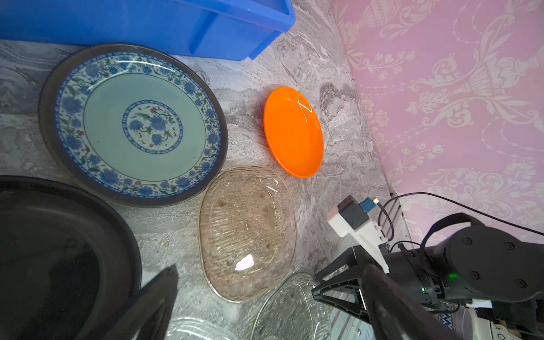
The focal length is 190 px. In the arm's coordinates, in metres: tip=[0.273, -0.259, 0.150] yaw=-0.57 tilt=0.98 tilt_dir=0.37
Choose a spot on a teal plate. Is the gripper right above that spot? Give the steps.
Teal plate: pixel (133, 124)
Where the gripper would land: (181, 249)
Error right in the image ≈ -0.058 m
Error up in the image ≈ 0.110 m
Image right, in the arm's axes = (cos(yaw), sin(yaw)) = (cos(-0.57), sin(-0.57)) = (0.842, -0.540)
Image up, in the arm's axes = (-sin(yaw), cos(yaw)) = (0.540, 0.842)
Move = error right * image right + error up * image up = -0.058 * (0.842, -0.540) + 0.110 * (0.540, 0.842) = (0.011, 0.124) m
New position = tip + move = (0.273, -0.259) + (0.011, 0.124) = (0.284, -0.135) m
Length of the move = sqrt(0.011^2 + 0.124^2) = 0.124 m
Lined up (within 0.02 m)? 0.124 >= 0.02, so no
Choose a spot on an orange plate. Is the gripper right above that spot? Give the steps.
Orange plate: pixel (293, 131)
Where the gripper would land: (181, 249)
Error right in the image ≈ 0.171 m
Error up in the image ≈ 0.172 m
Image right, in the arm's axes = (cos(yaw), sin(yaw)) = (cos(-0.57), sin(-0.57)) = (0.842, -0.540)
Image up, in the arm's axes = (-sin(yaw), cos(yaw)) = (0.540, 0.842)
Move = error right * image right + error up * image up = 0.171 * (0.842, -0.540) + 0.172 * (0.540, 0.842) = (0.237, 0.052) m
New position = tip + move = (0.273, -0.259) + (0.237, 0.052) = (0.510, -0.207) m
Length of the move = sqrt(0.237^2 + 0.052^2) = 0.243 m
Lined up (within 0.02 m)? 0.243 >= 0.02, so no
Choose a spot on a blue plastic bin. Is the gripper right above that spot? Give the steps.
Blue plastic bin: pixel (212, 29)
Where the gripper would land: (181, 249)
Error right in the image ≈ -0.011 m (measured parallel to the ground, though from here the point appears right of the landing spot)
Error up in the image ≈ 0.206 m
Image right, in the arm's axes = (cos(yaw), sin(yaw)) = (cos(-0.57), sin(-0.57)) = (0.842, -0.540)
Image up, in the arm's axes = (-sin(yaw), cos(yaw)) = (0.540, 0.842)
Move = error right * image right + error up * image up = -0.011 * (0.842, -0.540) + 0.206 * (0.540, 0.842) = (0.102, 0.179) m
New position = tip + move = (0.273, -0.259) + (0.102, 0.179) = (0.375, -0.080) m
Length of the move = sqrt(0.102^2 + 0.179^2) = 0.206 m
Lined up (within 0.02 m)? 0.206 >= 0.02, so no
